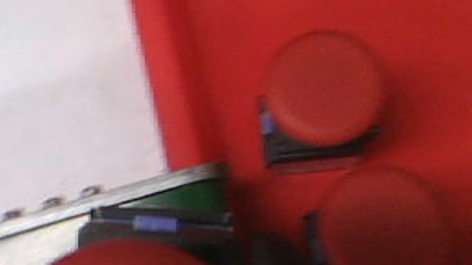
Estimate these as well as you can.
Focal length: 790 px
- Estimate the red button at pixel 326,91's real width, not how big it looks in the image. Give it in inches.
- Approx. 1.4 in
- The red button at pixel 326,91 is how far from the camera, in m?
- Approx. 0.242 m
